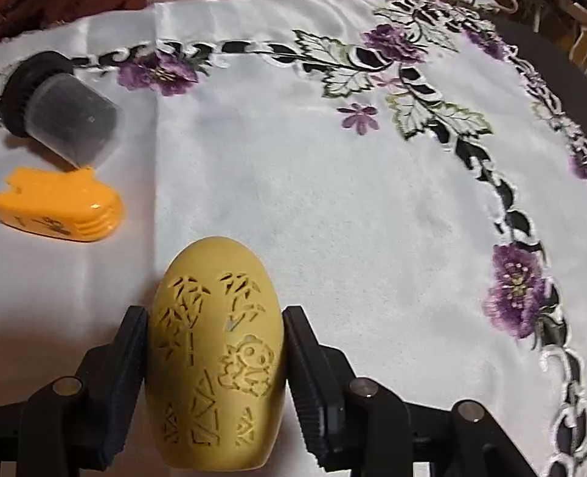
Along the camera's viewing axis, the orange clip located at [57, 205] is 15 centimeters out.
The flowered cloth located at [343, 217] and the orange clip located at [57, 205] sit about 15 centimeters from each other.
The yellow carved egg located at [217, 363] is at a depth of 10 centimeters.
